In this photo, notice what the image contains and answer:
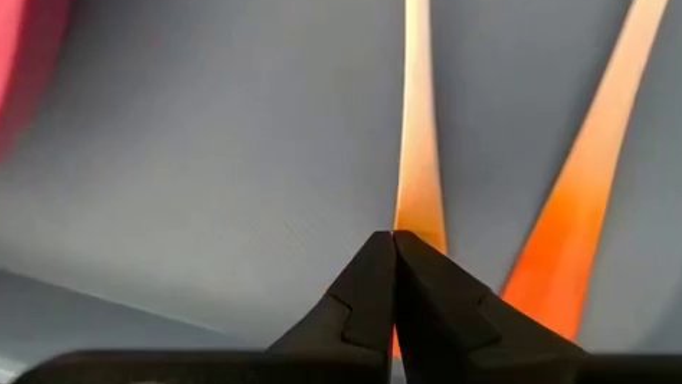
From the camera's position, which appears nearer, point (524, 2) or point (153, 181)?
point (524, 2)

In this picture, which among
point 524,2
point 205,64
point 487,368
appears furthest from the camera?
point 205,64

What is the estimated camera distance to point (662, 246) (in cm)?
9.5

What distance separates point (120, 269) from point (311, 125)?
0.077 m

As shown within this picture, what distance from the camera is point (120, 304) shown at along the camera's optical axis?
0.143m

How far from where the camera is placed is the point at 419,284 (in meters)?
0.079

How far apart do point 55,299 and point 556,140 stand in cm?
14.7

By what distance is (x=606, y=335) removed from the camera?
105mm

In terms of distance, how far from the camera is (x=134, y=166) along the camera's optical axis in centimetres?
12.7

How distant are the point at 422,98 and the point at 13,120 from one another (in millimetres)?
85

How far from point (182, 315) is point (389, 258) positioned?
0.079 m

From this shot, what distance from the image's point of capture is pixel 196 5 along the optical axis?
0.107 meters

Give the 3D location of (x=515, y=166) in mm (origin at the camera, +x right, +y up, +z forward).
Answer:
(38, 6, 99)

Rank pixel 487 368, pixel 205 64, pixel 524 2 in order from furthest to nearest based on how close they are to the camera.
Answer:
pixel 205 64
pixel 524 2
pixel 487 368

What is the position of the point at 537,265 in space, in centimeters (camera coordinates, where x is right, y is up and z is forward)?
(4.4, -1.6, 10.4)

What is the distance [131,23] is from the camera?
11.3 centimetres

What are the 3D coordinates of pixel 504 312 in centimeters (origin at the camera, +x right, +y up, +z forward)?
(2.3, -1.7, 6.7)

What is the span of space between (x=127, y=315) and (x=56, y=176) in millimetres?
45

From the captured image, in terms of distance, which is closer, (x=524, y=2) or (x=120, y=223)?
(x=524, y=2)

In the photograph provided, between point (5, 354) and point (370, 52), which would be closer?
point (370, 52)

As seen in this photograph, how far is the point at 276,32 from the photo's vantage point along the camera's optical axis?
0.104 metres

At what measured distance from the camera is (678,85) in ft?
0.280

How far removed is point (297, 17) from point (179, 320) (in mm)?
92
